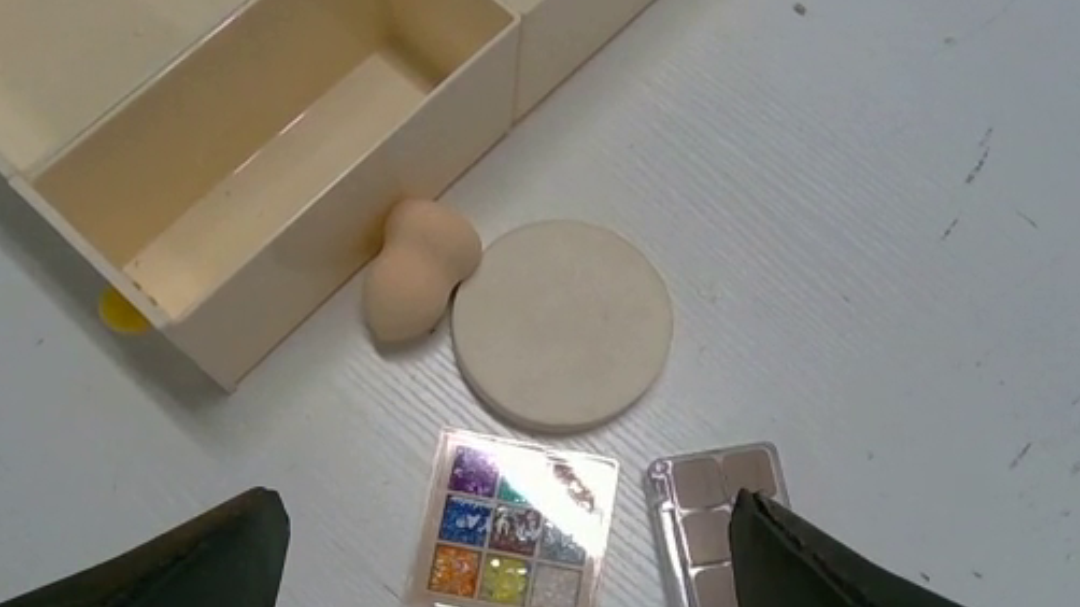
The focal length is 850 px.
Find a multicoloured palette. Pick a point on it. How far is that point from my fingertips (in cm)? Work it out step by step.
Where the fingertips would meet: at (507, 511), depth: about 14.9 cm
Multicoloured palette: at (515, 532), depth: about 32.2 cm
Forward = object depth - fingertip depth = 32.2 - 14.9 = 17.3 cm
Right of the fingertips: about -0.4 cm
Down from the fingertips: about 2.7 cm
Distance = sqrt(forward^2 + right^2 + down^2) = sqrt(17.3^2 + (-0.4)^2 + 2.7^2) = 17.5 cm
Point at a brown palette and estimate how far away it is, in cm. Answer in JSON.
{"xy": [693, 489], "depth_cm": 32.8}
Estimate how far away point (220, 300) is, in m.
0.28
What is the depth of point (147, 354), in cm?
33.5
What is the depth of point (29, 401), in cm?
32.7
